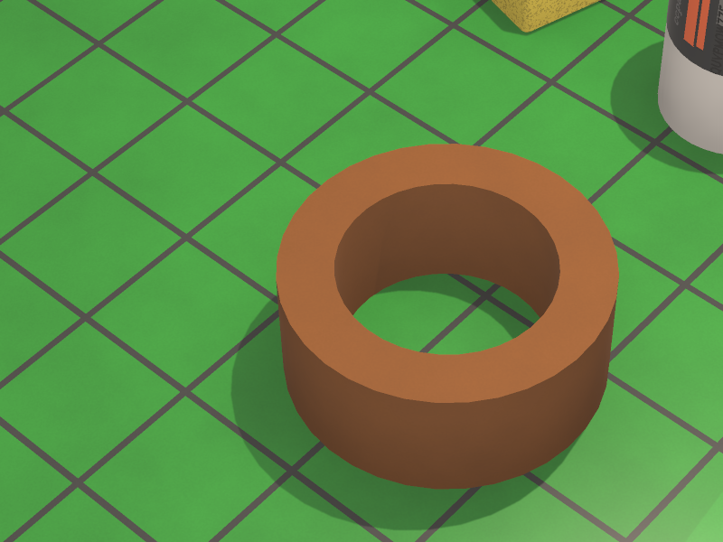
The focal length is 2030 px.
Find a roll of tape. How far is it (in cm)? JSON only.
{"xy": [446, 396], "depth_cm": 64.7}
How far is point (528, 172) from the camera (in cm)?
71.0
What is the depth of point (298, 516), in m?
0.68
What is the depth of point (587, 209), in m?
0.70
